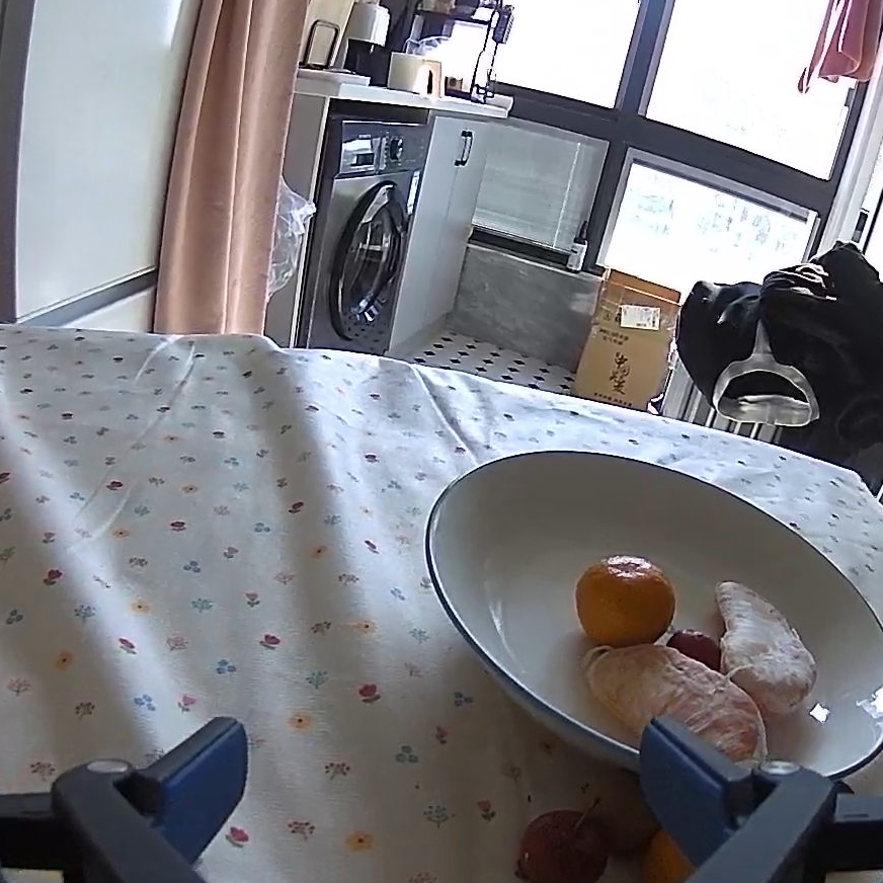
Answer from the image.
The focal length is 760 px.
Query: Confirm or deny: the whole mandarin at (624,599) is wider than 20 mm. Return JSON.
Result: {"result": true}
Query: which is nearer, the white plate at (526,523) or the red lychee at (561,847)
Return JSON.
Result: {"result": "red lychee"}
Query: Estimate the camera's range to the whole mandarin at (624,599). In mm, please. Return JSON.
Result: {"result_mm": 281}
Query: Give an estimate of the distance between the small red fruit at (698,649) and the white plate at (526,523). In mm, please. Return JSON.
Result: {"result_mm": 98}
